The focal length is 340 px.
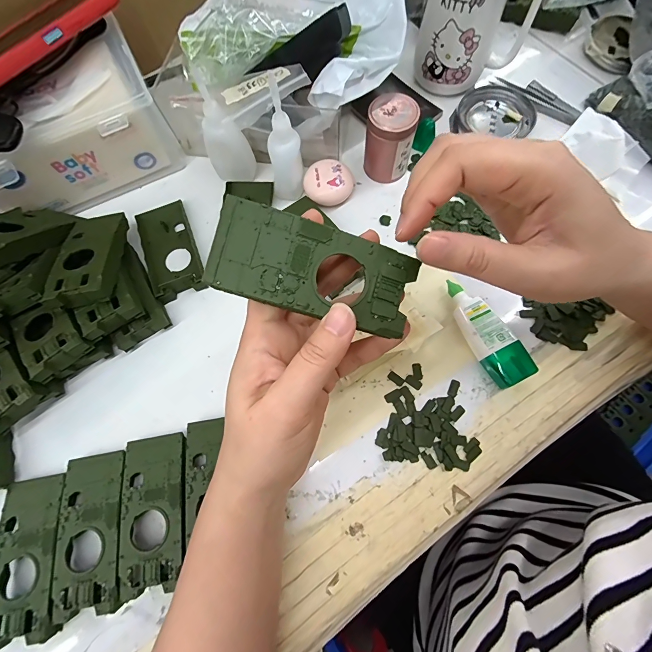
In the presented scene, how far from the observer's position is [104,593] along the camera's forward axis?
235 mm

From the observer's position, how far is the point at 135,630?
0.803 ft

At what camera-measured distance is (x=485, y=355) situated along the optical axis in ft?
0.894

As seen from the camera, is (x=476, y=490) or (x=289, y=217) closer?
(x=289, y=217)

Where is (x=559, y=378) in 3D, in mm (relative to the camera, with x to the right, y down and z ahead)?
(193, 44, 282)

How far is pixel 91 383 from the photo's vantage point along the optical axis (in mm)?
298

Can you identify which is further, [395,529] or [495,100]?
[495,100]

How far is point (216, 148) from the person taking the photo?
322 millimetres

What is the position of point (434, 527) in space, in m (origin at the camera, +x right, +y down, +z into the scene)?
(0.081, 0.150, 0.254)

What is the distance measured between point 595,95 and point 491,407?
35.7cm

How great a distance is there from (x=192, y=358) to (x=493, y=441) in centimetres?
26.1

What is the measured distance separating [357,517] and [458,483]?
0.082 meters

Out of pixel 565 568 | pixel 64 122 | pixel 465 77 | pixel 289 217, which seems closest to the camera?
pixel 289 217

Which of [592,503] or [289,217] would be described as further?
[592,503]

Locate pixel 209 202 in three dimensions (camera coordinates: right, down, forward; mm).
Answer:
(-122, -129, 355)

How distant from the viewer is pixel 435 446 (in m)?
0.271

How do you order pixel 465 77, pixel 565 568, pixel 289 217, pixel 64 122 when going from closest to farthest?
pixel 289 217 → pixel 565 568 → pixel 64 122 → pixel 465 77

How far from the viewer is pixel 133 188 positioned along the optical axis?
36.2 centimetres

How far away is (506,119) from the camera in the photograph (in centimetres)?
37.0

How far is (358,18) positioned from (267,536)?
41.0 centimetres

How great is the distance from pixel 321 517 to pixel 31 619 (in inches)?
8.13

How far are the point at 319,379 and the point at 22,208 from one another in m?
0.357

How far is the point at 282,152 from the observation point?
1.005 ft
